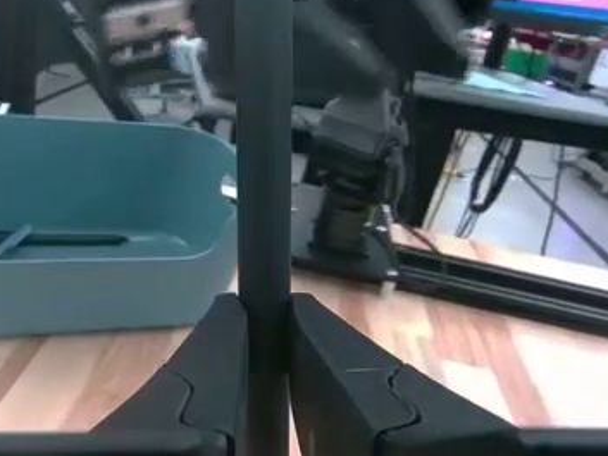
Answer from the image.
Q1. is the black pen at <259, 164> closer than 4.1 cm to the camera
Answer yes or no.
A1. No

